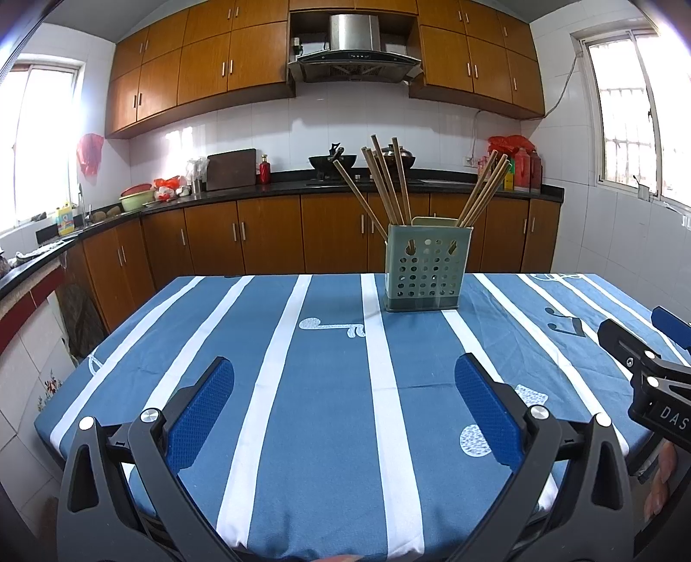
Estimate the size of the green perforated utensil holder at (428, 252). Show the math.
Real size ≈ 15.7 cm
Edge pixels: (427, 310), (429, 217)
Size in pixels = √((429 − 427)² + (310 − 217)²) = 93 px
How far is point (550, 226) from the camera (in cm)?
157.6
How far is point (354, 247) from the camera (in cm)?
158.0
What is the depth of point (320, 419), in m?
0.24
